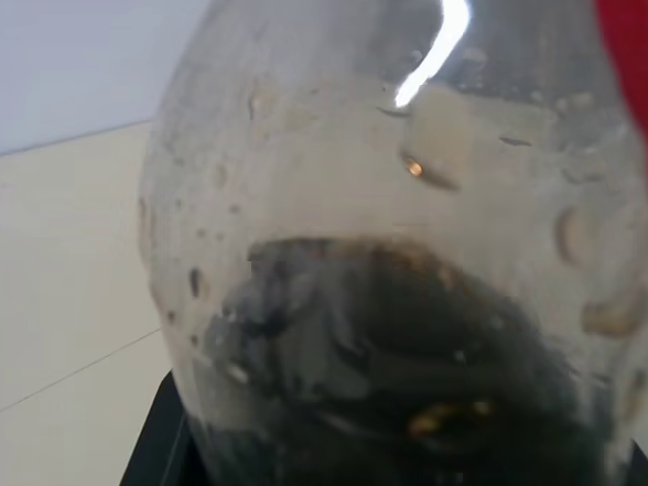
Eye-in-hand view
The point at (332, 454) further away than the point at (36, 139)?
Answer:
Nope
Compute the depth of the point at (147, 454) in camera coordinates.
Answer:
61 mm
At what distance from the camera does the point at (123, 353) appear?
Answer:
213 mm
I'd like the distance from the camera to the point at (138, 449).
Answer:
61 mm
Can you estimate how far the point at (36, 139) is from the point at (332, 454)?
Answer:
531 mm
